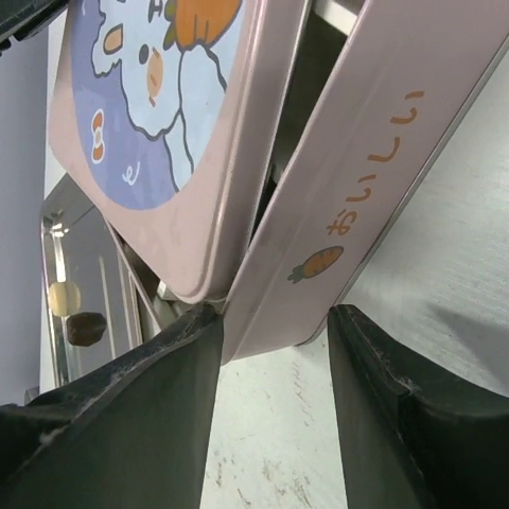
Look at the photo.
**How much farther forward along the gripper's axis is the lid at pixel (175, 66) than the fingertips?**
6.2 centimetres.

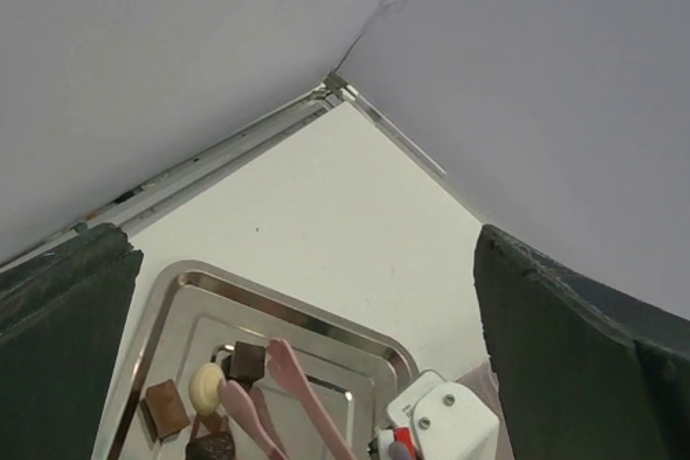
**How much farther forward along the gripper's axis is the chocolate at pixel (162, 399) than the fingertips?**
5.6 centimetres.

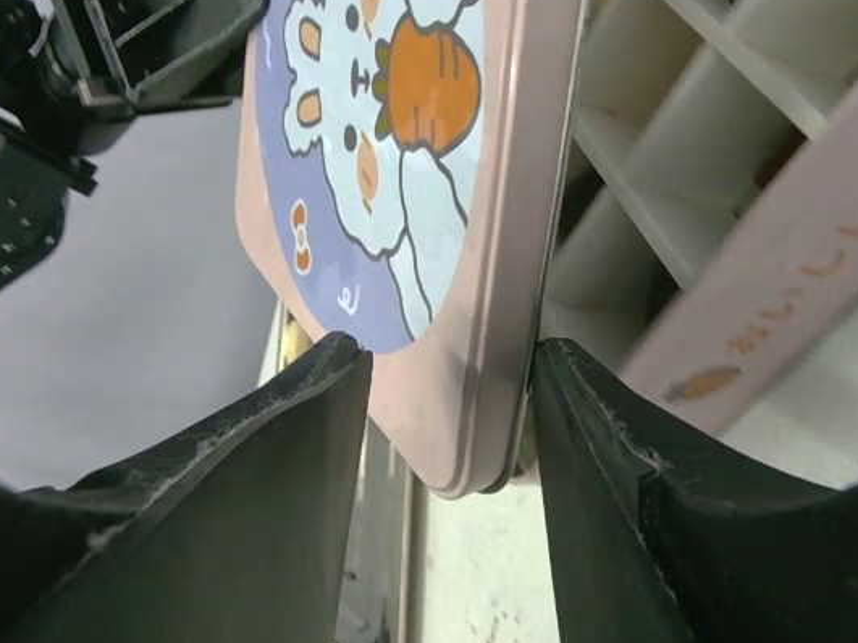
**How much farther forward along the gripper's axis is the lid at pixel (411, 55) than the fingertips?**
5.1 centimetres.

